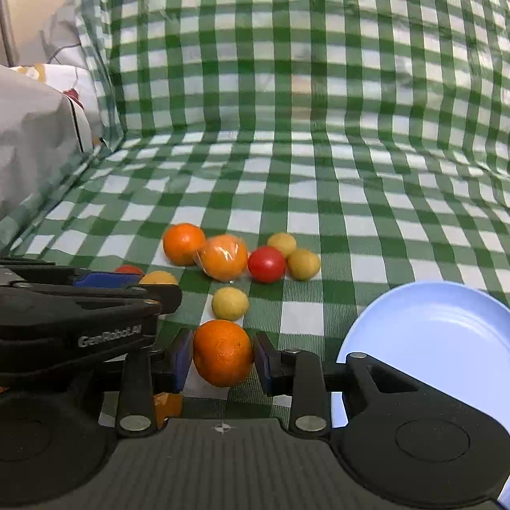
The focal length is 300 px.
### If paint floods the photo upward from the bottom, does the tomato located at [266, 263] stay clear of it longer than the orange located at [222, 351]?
yes

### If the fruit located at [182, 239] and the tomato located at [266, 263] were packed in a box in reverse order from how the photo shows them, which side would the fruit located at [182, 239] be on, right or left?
right

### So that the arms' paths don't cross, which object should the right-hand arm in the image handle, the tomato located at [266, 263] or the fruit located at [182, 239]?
the tomato

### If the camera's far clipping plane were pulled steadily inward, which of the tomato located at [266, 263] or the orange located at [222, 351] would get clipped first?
the tomato

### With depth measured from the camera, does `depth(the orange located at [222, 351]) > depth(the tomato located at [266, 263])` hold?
no

